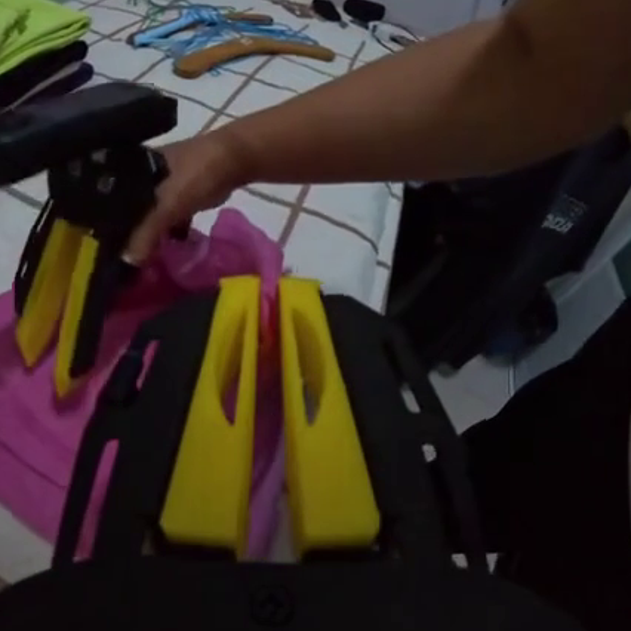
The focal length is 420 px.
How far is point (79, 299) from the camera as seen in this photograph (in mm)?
269

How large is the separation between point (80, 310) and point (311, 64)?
3.281 feet

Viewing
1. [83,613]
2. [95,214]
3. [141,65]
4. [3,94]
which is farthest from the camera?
[141,65]

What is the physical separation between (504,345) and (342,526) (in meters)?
1.757

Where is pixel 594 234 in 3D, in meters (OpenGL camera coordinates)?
(0.822, 0.217, -1.059)

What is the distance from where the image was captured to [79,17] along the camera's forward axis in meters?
0.552

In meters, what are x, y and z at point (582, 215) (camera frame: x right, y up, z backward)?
(0.720, 0.249, -0.972)

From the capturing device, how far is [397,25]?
132.4 centimetres

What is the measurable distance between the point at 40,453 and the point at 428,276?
33.68 inches

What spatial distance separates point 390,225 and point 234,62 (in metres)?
0.568

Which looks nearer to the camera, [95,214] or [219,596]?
[219,596]

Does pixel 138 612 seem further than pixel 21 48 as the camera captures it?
No

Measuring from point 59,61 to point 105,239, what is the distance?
0.578 meters

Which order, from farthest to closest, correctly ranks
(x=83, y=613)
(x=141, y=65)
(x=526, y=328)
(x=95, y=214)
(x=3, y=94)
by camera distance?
(x=526, y=328)
(x=141, y=65)
(x=3, y=94)
(x=95, y=214)
(x=83, y=613)

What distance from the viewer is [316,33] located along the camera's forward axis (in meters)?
1.160

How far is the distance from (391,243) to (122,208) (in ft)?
1.747

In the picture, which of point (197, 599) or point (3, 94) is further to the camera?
point (3, 94)

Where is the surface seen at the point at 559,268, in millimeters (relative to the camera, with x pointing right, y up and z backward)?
(747, 130, -1157)

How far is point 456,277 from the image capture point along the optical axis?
92.7 cm

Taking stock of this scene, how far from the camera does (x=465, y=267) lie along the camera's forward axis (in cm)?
90.1

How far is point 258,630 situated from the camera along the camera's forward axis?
0.152 ft

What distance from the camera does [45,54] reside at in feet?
1.704

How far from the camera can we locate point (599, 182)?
0.877 m
